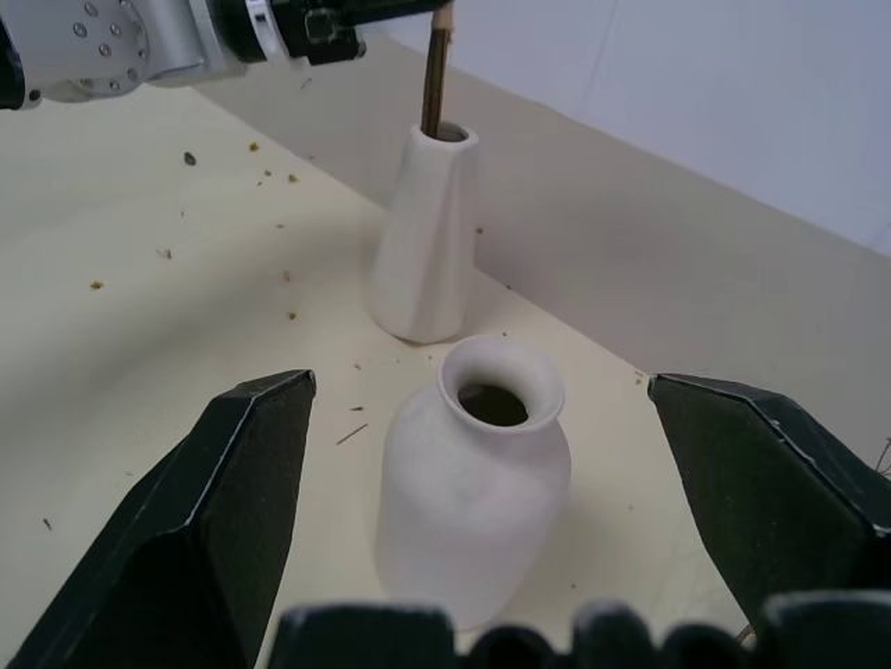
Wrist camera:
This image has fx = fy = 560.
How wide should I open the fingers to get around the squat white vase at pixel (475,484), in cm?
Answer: The squat white vase at pixel (475,484): about 7.1 cm.
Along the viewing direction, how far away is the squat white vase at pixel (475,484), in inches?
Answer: About 7.7 in.
